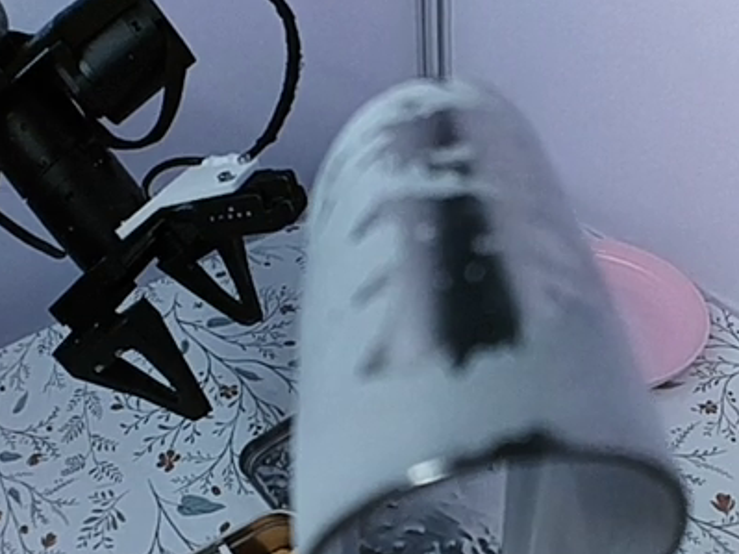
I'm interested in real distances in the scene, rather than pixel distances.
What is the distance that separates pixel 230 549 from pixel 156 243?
0.543ft

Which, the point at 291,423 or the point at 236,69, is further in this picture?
the point at 236,69

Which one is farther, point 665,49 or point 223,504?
point 665,49

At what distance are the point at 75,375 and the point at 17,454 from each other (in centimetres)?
19.2

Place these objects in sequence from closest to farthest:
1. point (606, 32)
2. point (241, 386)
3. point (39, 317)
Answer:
point (241, 386)
point (606, 32)
point (39, 317)

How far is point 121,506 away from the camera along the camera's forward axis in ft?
1.275

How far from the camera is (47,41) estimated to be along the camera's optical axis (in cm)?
27.9

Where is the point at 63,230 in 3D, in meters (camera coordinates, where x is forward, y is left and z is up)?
(0.310, 0.163, 0.026)

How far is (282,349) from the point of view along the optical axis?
512mm

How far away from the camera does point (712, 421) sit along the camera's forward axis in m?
0.400

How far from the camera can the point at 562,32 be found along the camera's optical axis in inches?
22.79

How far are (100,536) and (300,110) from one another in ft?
1.629

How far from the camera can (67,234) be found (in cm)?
31.1

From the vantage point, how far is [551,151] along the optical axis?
0.655 m

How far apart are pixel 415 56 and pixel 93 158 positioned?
1.716ft

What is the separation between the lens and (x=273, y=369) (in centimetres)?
49.2

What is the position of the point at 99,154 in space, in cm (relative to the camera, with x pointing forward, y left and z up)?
(31.5, 14.6, 6.6)

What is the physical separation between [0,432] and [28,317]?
0.646 ft

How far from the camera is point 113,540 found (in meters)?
0.367

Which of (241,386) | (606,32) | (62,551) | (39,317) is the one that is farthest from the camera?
(39,317)

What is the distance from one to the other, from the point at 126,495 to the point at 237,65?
440 mm

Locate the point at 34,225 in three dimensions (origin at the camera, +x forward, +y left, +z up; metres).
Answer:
(0.555, 0.326, 0.053)

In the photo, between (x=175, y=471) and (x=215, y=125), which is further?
(x=215, y=125)
